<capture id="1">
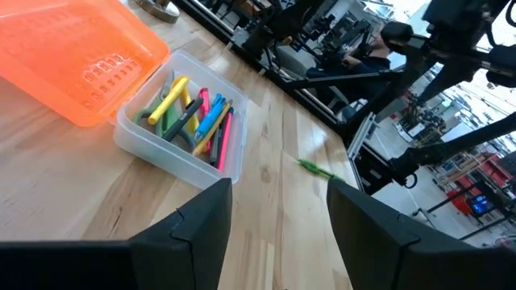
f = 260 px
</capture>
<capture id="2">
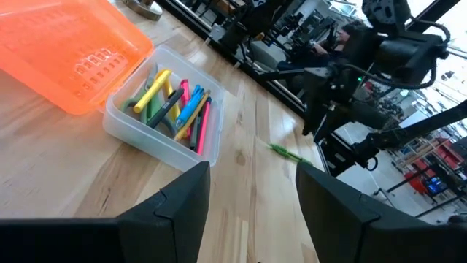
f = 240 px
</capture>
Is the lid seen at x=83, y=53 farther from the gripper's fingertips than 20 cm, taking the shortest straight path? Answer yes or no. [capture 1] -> yes
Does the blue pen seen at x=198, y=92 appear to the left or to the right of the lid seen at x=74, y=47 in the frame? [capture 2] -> right
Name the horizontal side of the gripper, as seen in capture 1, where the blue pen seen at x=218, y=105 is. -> left
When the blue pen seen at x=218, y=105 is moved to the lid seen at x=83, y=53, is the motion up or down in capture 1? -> up
